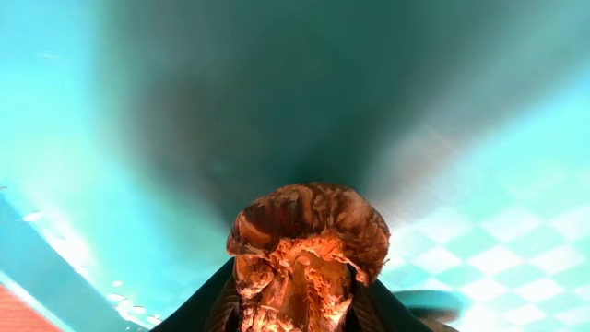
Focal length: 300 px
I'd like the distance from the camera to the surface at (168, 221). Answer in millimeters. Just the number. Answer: 103
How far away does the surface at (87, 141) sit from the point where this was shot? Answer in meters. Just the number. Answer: 0.087
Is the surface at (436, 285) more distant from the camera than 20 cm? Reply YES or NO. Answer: NO
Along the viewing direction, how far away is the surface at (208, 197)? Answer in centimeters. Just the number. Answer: 9.5
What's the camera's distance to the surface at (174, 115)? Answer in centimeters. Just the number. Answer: 7.9
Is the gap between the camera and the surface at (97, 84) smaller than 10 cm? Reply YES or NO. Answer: YES
